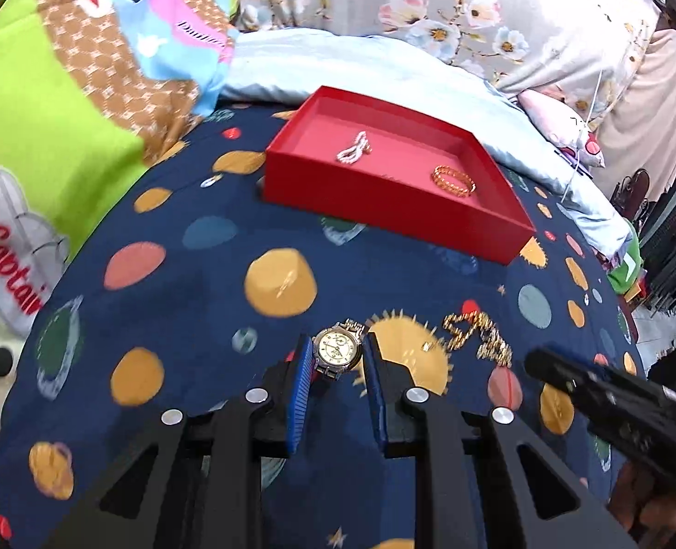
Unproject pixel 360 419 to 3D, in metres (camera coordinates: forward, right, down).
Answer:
(0.140, 0.012, 0.079)

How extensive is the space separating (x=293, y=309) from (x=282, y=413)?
0.329ft

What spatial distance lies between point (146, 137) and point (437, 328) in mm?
323

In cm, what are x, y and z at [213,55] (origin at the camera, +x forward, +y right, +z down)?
(31.8, -19.7, -34.6)

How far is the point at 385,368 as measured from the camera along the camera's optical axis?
0.095 metres

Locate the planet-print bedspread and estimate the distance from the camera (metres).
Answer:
(188,291), 0.161 metres

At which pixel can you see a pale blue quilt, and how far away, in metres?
(381, 75), 0.533 metres

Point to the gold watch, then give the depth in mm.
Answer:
(337,349), 123 mm

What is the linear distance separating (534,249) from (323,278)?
26.9cm

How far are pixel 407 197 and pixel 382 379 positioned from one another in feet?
0.505

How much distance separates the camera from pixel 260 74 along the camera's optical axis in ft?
1.182

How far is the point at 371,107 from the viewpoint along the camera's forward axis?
0.359 meters

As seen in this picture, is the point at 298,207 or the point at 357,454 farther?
the point at 298,207

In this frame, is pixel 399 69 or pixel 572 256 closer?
pixel 572 256

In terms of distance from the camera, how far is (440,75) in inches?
30.99

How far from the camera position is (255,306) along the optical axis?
0.548 ft

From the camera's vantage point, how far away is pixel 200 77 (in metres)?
0.274

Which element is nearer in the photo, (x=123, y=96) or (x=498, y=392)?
(x=498, y=392)

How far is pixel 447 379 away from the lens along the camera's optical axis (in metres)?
0.165

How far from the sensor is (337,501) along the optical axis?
0.109 metres
